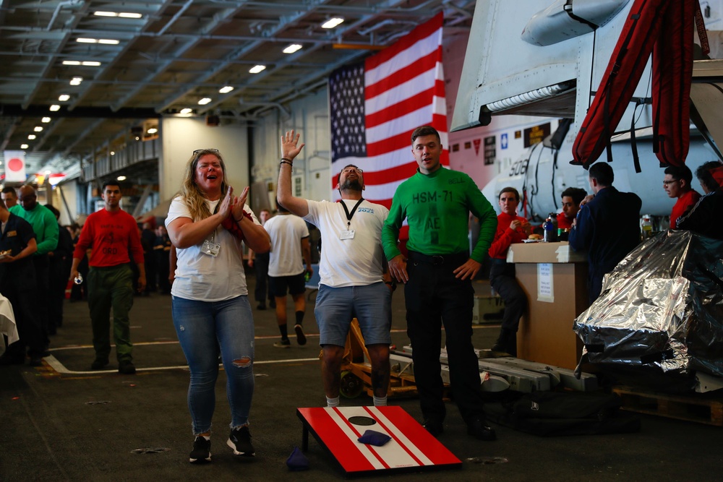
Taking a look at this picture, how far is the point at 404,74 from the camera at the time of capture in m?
19.1

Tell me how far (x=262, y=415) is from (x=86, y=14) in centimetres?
1468

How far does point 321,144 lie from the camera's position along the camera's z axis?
28.1 metres

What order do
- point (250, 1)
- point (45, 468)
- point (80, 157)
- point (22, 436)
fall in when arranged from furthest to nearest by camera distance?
point (80, 157)
point (250, 1)
point (22, 436)
point (45, 468)

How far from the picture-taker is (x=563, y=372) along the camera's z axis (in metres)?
6.19

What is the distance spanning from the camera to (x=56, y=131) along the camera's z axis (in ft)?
126

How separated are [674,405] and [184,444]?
3.41 m

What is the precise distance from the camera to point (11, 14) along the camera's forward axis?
18406 mm

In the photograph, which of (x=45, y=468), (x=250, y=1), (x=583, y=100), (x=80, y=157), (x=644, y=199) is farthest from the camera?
(x=80, y=157)

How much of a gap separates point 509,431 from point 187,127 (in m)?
28.6

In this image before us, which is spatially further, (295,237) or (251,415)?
(295,237)

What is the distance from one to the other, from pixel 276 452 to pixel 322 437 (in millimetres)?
492

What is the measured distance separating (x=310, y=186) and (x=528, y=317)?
73.5 feet

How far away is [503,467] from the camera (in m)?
4.38

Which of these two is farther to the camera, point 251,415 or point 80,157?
point 80,157

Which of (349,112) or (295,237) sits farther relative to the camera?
(349,112)

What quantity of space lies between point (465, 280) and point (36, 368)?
17.5ft

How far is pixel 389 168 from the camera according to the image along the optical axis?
64.6ft

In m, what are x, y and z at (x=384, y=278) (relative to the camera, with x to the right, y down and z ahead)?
(0.16, 0.26, 5.40)

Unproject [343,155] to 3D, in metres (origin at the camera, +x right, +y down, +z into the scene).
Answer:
(-0.51, -2.49, 22.36)

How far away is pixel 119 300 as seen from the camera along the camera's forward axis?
7.77 m

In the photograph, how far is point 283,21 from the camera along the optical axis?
19375 millimetres

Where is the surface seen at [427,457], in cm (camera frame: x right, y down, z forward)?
(37, 122, 433)
